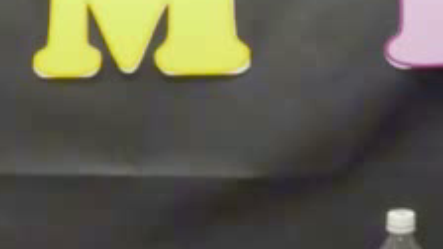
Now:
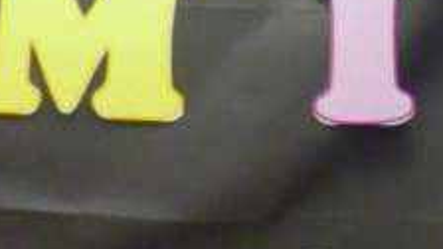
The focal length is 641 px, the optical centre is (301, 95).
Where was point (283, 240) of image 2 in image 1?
[365, 192]
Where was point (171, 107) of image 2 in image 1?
[237, 59]
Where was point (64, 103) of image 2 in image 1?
[125, 63]
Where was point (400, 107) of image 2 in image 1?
out of view
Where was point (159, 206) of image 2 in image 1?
[233, 164]
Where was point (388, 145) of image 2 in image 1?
out of view
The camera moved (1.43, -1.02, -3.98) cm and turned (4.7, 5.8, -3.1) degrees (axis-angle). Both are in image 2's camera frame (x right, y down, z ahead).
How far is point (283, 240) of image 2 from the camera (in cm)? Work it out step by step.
Same point in image 1: (365, 192)
Lens distortion: too large to triangulate
Estimated depth ≈ 100.3 cm
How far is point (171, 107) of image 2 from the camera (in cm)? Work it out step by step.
Same point in image 1: (237, 59)
Lens distortion: too large to triangulate
Estimated depth ≈ 100.7 cm
